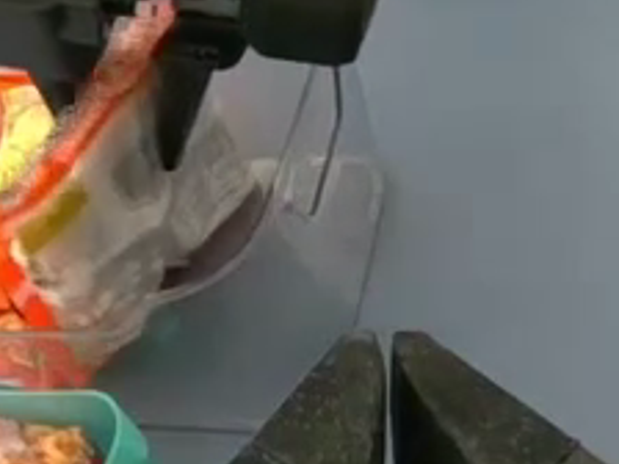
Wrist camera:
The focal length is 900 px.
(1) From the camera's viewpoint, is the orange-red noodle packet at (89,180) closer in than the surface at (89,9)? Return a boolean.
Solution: false
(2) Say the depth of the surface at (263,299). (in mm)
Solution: about 389 mm
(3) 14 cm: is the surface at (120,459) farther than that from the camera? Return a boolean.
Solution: true
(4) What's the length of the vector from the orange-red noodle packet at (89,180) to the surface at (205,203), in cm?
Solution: about 7.1 cm
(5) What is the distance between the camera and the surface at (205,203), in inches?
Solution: about 14.8 in
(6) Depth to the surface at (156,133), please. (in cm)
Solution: about 33.1 cm
